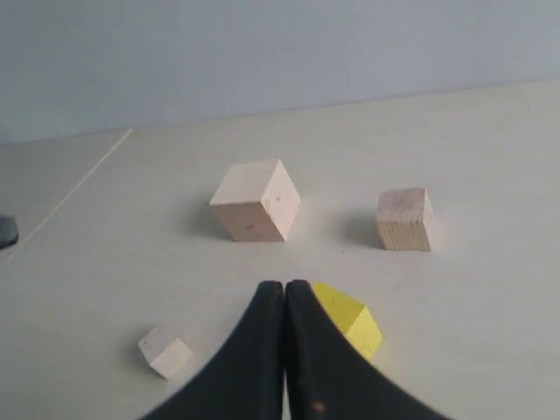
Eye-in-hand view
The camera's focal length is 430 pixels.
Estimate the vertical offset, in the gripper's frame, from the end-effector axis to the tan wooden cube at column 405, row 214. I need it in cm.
10.6 centimetres down.
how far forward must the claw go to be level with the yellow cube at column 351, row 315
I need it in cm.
Approx. 21.4 centimetres.
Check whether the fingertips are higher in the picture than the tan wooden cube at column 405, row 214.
No.
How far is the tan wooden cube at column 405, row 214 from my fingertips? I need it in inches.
Approx. 14.0 inches.
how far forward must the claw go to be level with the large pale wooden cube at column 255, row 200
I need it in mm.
Approx. 376 millimetres.
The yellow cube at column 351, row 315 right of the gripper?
Yes.
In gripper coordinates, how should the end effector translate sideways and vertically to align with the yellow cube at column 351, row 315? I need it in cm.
6.4 centimetres right and 15.8 centimetres down.
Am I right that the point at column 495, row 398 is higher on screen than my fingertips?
No.
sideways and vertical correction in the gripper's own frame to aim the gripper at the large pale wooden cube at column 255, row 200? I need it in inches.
1.0 inches left and 4.5 inches down.
